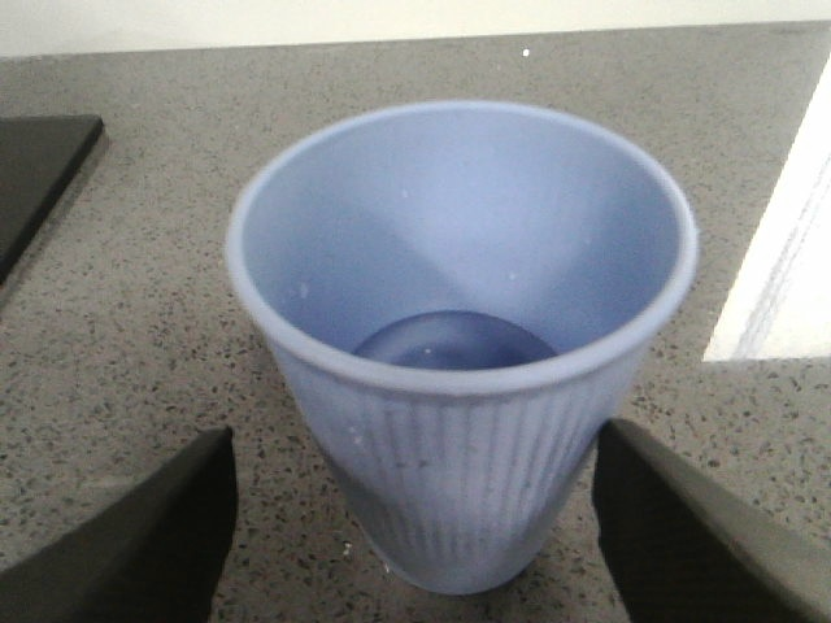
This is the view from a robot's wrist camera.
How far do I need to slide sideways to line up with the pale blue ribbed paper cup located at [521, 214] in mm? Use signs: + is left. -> -23
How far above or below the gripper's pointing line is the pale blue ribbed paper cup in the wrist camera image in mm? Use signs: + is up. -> 38
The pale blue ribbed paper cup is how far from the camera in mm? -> 143
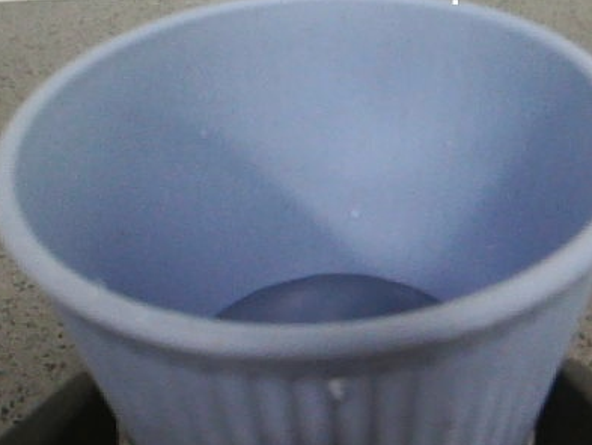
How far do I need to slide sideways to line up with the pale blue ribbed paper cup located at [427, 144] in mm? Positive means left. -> -14
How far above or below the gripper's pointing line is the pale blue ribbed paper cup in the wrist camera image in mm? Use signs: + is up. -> 41
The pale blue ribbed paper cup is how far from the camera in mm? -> 116
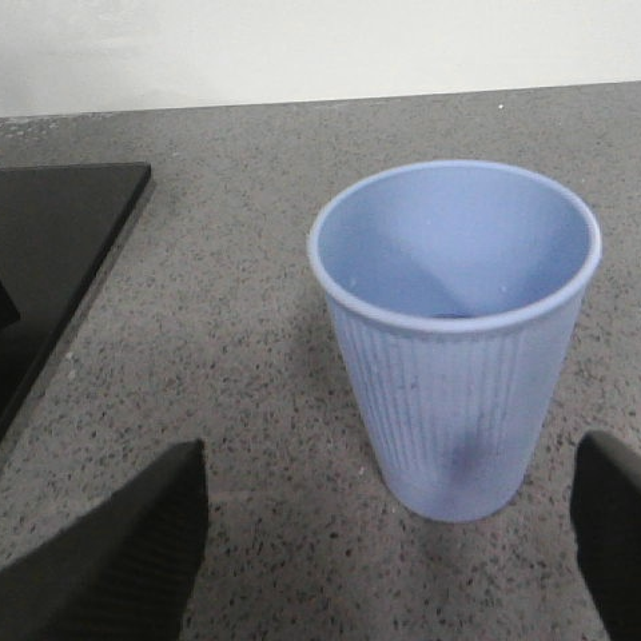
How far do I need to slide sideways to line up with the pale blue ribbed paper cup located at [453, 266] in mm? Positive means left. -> -22
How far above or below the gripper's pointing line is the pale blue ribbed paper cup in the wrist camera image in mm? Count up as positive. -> 2
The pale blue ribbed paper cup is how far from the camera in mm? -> 236
